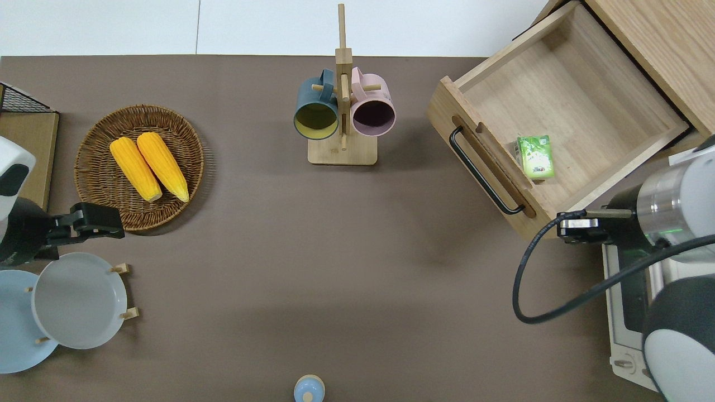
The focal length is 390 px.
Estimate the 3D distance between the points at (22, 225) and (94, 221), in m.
0.065
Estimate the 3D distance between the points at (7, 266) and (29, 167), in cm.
11.7
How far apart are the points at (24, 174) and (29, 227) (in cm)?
6.2
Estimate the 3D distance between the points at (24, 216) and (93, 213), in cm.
6.3
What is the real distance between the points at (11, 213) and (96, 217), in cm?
7.9
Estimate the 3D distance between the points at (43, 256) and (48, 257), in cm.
1.0
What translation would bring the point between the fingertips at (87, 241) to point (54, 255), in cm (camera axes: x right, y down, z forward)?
-3.8, 1.8, -0.8
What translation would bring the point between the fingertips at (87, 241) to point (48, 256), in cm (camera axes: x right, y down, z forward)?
-3.8, 1.8, -1.7
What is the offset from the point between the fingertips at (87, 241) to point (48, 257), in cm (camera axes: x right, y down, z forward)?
-3.8, 1.9, -1.7
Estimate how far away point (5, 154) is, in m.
0.342
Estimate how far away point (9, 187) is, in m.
0.345
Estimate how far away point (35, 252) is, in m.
0.400
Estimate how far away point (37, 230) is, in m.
0.394
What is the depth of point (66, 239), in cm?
44.1
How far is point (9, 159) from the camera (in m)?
0.342
